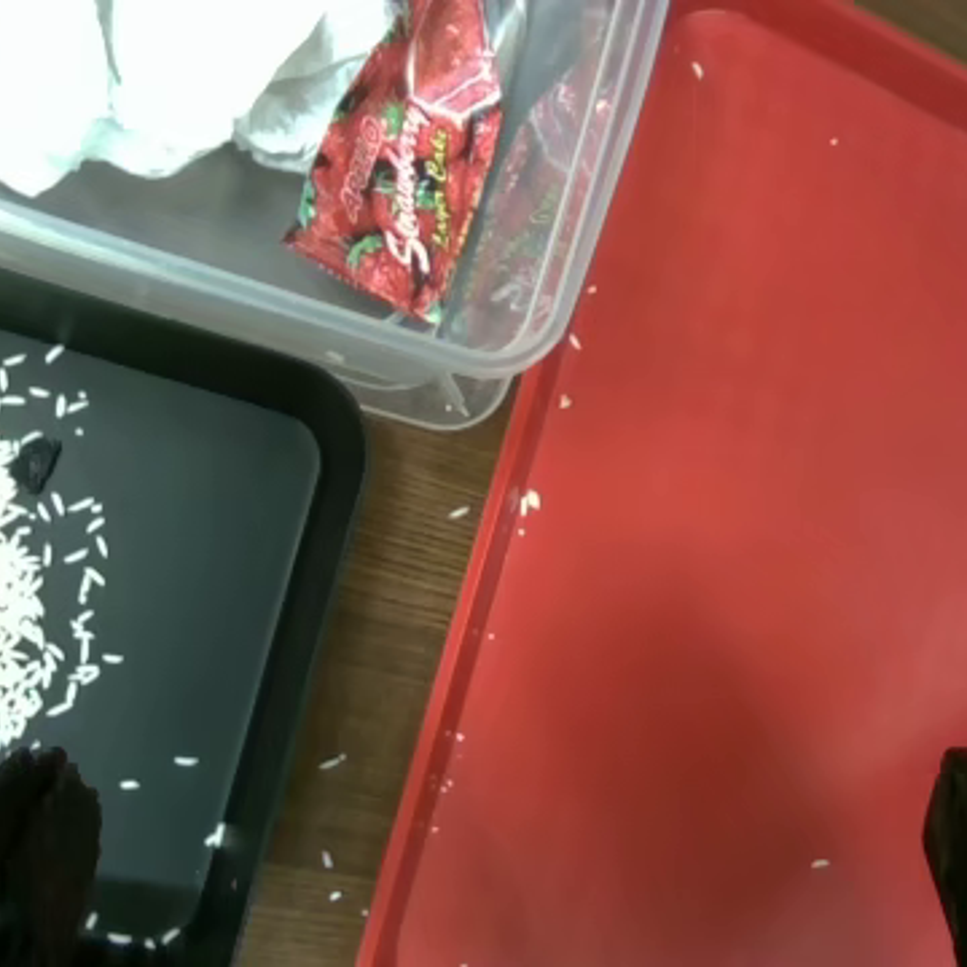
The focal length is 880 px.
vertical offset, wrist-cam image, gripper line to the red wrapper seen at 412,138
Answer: 0.050 m up.
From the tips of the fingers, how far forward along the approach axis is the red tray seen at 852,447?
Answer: About 0.238 m.
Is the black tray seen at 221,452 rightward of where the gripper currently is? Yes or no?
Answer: No.
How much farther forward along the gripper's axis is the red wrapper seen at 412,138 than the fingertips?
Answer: About 0.222 m.
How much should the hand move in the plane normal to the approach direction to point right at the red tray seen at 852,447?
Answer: 0.131 m to the right, 0.062 m down.
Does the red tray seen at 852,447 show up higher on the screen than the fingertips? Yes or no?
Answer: Yes.
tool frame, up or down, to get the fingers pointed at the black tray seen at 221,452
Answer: Down.
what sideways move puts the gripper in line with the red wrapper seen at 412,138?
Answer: 0.032 m to the left.
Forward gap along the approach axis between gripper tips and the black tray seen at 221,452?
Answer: About 0.174 m.
